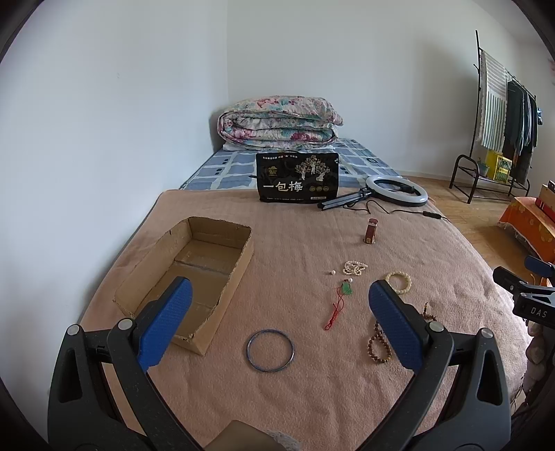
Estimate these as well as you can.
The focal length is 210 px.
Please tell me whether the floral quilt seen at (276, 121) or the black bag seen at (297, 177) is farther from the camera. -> floral quilt
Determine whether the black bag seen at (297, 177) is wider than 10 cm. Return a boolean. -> true
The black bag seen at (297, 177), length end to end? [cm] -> 23.4
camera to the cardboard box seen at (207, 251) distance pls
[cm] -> 43.9
